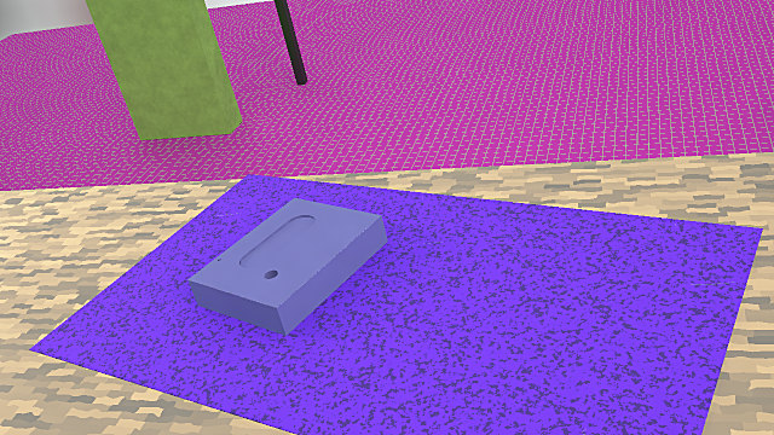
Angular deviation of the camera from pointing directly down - 60°
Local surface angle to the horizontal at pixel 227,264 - 0°
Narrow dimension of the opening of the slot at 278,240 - 37 mm
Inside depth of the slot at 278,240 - 3 mm
